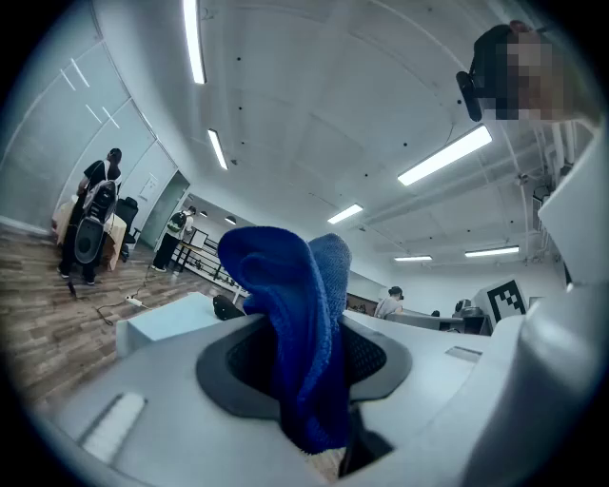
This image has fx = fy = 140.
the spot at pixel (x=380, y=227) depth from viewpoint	425 centimeters
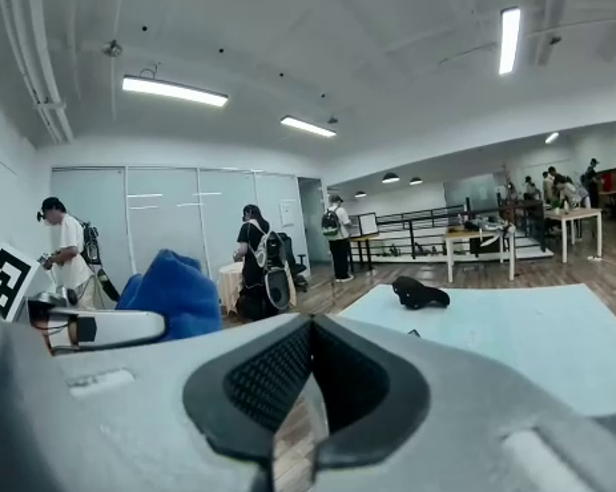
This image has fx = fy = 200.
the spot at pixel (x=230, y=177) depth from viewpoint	325 centimeters
